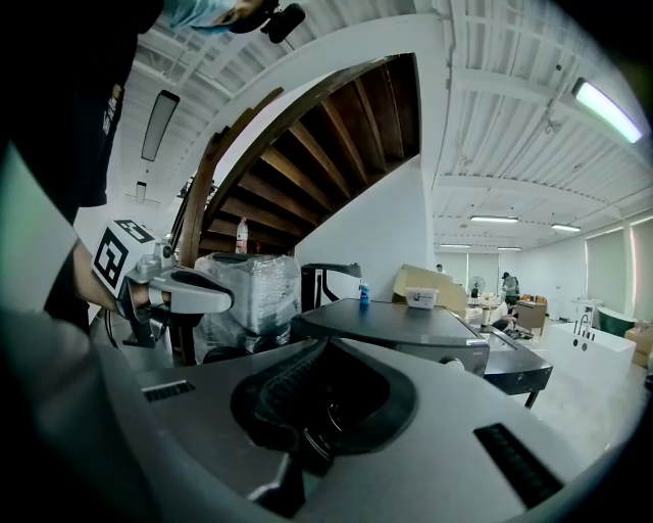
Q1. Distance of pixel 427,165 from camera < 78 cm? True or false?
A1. false

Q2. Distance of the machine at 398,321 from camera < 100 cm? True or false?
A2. true

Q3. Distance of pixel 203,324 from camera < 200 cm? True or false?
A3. true

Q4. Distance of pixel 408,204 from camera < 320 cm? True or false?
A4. true

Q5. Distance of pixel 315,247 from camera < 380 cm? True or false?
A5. true

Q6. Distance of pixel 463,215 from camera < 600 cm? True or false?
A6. true

